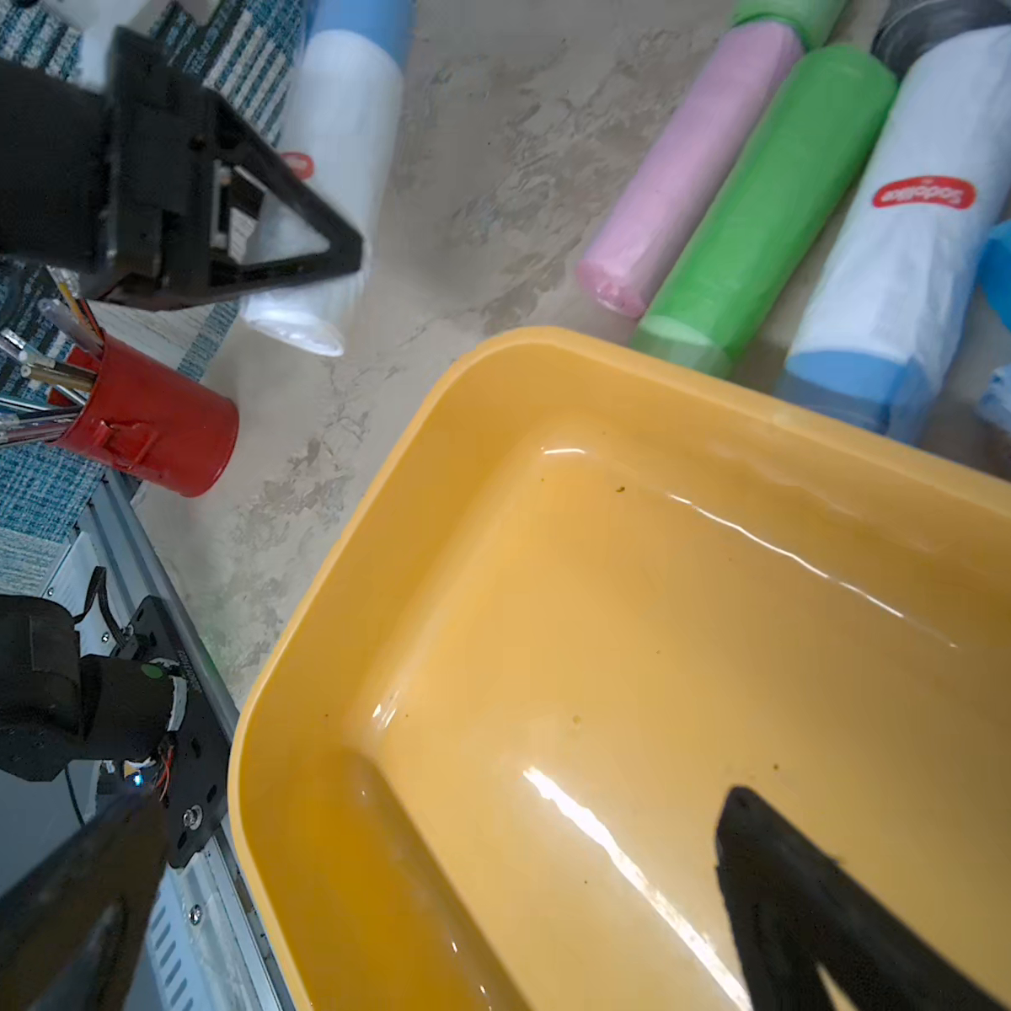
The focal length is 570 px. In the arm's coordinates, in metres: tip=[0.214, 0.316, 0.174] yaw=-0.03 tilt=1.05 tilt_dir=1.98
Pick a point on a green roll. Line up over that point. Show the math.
Green roll: at (811, 145)
Where the gripper would land: (690, 808)
Offset right in the picture ≈ 0.095 m
Offset up in the picture ≈ 0.227 m
Picture right, in the arm's axes = (cos(yaw), sin(yaw)) = (cos(-0.03), sin(-0.03)) = (1.000, -0.030)
Picture up, in the arm's axes = (-sin(yaw), cos(yaw)) = (0.030, 1.000)
Move = offset right × picture right + offset up × picture up = 0.095 × (1.000, -0.030) + 0.227 × (0.030, 1.000) = (0.102, 0.224) m
Goal = tip + move = (0.214, 0.316) + (0.102, 0.224) = (0.316, 0.540) m
Length of the move = √(0.102² + 0.224²) = 0.246 m
Lined up before moving (within 0.02 m)? 0.246 ≥ 0.02, so no
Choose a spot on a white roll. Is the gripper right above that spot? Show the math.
White roll: at (345, 107)
Where the gripper would land: (690, 808)
Offset right in the picture ≈ -0.061 m
Offset up in the picture ≈ 0.249 m
Picture right, in the arm's axes = (cos(yaw), sin(yaw)) = (cos(-0.03), sin(-0.03)) = (1.000, -0.030)
Picture up, in the arm's axes = (-sin(yaw), cos(yaw)) = (0.030, 1.000)
Move = offset right × picture right + offset up × picture up = -0.061 × (1.000, -0.030) + 0.249 × (0.030, 1.000) = (-0.054, 0.251) m
Goal = tip + move = (0.214, 0.316) + (-0.054, 0.251) = (0.160, 0.567) m
Length of the move = √((-0.054)² + 0.251²) = 0.257 m
Lined up (within 0.02 m)? 0.257 ≥ 0.02, so no
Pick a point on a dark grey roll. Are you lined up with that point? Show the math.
Dark grey roll: at (895, 50)
Where the gripper would land: (690, 808)
Offset right in the picture ≈ 0.133 m
Offset up in the picture ≈ 0.262 m
Picture right, in the arm's axes = (cos(yaw), sin(yaw)) = (cos(-0.03), sin(-0.03)) = (1.000, -0.030)
Picture up, in the arm's axes = (-sin(yaw), cos(yaw)) = (0.030, 1.000)
Move = offset right × picture right + offset up × picture up = 0.133 × (1.000, -0.030) + 0.262 × (0.030, 1.000) = (0.141, 0.258) m
Goal = tip + move = (0.214, 0.316) + (0.141, 0.258) = (0.355, 0.574) m
Length of the move = √(0.141² + 0.258²) = 0.294 m
Lined up (within 0.02 m)? 0.294 ≥ 0.02, so no
